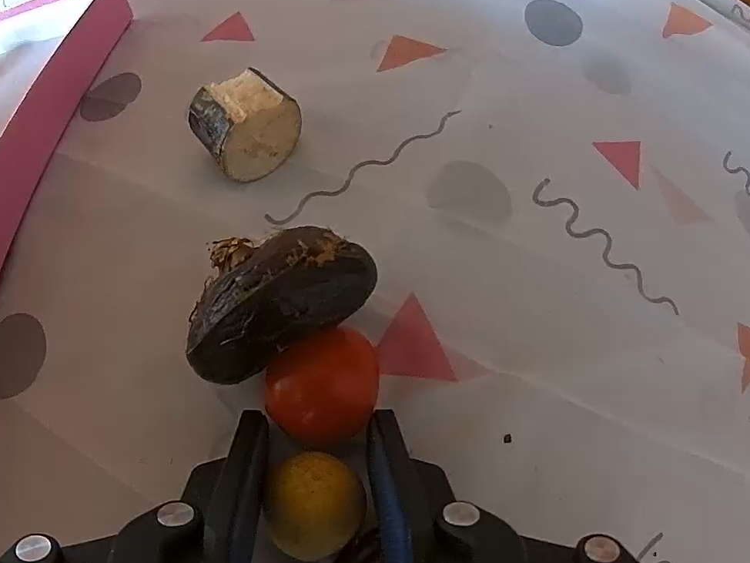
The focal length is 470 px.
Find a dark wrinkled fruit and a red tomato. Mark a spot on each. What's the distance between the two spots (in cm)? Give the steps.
Dark wrinkled fruit: at (272, 293), depth ≈ 10.7 cm
Red tomato: at (324, 380), depth ≈ 11.2 cm
Difference across the image ≈ 2.4 cm
Depth difference = 11.2 - 10.7 = 0.5 cm
Straight-line distance = √(difference across the image² + depth difference²) = √(2.4² + 0.5²) = 2.5 cm
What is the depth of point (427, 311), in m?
0.139
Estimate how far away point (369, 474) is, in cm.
11.0
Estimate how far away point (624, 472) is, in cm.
11.3
